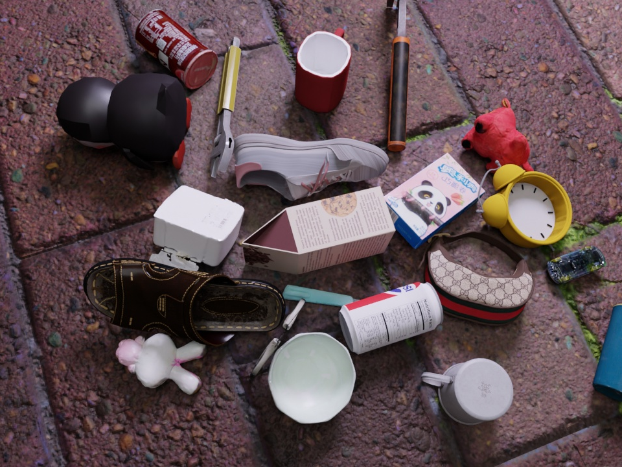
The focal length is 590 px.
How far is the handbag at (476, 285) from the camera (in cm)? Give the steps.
Edges: (423, 277), (532, 277)
True span: about 16.0 cm
Span in the image = 532 - 423 = 109 px
Distance = focal length * true span / span in the image = 590 * 16.0 / 109 = 86.6 cm
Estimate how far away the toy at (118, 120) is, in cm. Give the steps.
Edges: (58, 120), (190, 120)
True span: about 19.6 cm
Span in the image = 190 - 58 = 132 px
Distance = focal length * true span / span in the image = 590 * 19.6 / 132 = 87.6 cm
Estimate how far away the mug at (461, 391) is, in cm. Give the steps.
Edges: (422, 380), (511, 380)
True span: about 12.1 cm
Span in the image = 511 - 422 = 89 px
Distance = focal length * true span / span in the image = 590 * 12.1 / 89 = 80.2 cm
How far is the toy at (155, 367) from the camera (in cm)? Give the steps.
Edges: (118, 343), (202, 357)
True span: about 11.5 cm
Span in the image = sqrt((202 - 118)^2 + (357 - 343)^2) = 85 px
Distance = focal length * true span / span in the image = 590 * 11.5 / 85 = 79.8 cm
